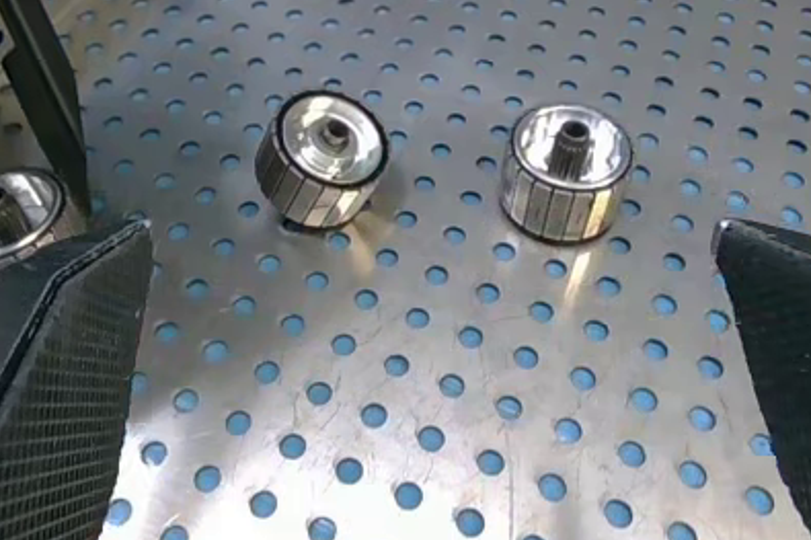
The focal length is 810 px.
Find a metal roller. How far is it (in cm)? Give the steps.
Pixel: (565, 169)
Endpoints: (546, 238), (582, 107)
Size in pixels = √((582 − 546)² + (238 − 107)²) = 136 px
Physical size ≈ 4.0 cm
Depth = focal length × physical size ÷ size in pixels = 810 × 4.0 ÷ 136 = 23.8 cm
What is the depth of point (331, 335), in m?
0.22
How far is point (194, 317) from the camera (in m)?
0.22
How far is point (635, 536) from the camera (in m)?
0.18
